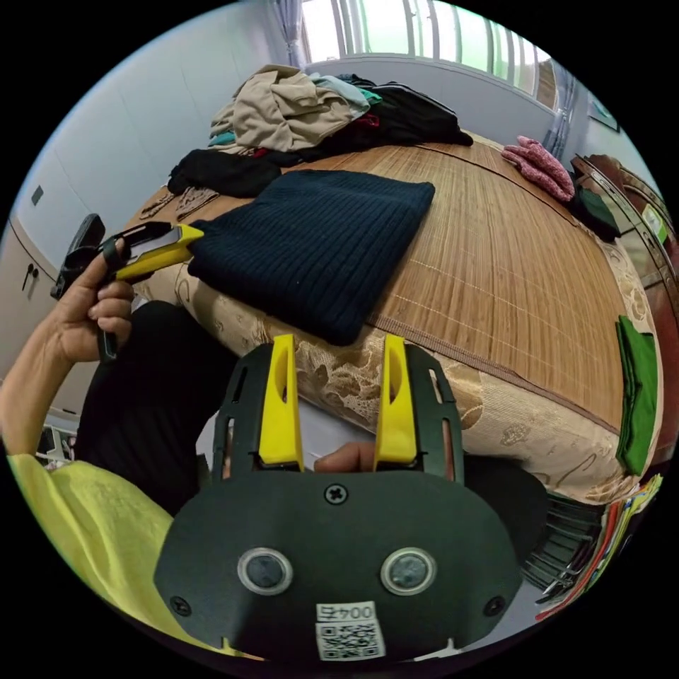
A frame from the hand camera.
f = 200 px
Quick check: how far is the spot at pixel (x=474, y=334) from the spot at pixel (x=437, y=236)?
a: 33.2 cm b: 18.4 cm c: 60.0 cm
b: 18.4 cm
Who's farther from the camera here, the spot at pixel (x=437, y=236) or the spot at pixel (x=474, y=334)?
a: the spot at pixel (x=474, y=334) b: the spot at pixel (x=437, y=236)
b: the spot at pixel (x=437, y=236)
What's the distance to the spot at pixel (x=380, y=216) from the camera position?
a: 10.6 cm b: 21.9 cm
b: 21.9 cm
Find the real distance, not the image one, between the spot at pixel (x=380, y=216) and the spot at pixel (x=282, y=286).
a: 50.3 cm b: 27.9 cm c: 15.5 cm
c: 15.5 cm
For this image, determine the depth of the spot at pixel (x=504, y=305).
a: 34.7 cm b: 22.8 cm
b: 22.8 cm
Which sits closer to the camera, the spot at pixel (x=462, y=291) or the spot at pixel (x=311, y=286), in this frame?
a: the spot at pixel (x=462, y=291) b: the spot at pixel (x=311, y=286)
b: the spot at pixel (x=311, y=286)
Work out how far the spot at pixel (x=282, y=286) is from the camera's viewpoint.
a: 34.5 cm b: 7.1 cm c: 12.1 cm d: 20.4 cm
d: 20.4 cm
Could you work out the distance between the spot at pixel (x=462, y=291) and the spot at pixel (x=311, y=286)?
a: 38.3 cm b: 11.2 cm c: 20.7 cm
c: 20.7 cm
